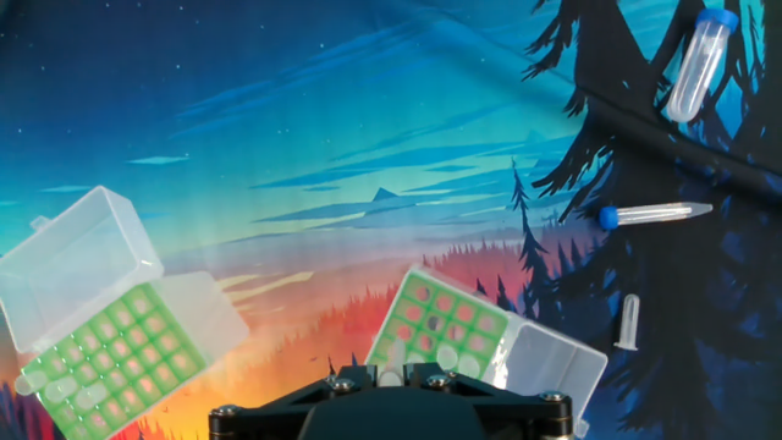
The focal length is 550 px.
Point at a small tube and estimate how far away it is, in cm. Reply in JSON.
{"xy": [627, 324], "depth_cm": 54.4}
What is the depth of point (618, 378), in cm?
55.0
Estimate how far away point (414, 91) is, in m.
0.552
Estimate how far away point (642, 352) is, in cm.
54.9
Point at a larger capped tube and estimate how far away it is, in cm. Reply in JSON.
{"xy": [690, 49], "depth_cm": 52.5}
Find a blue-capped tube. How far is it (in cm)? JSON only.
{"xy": [654, 214], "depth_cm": 53.7}
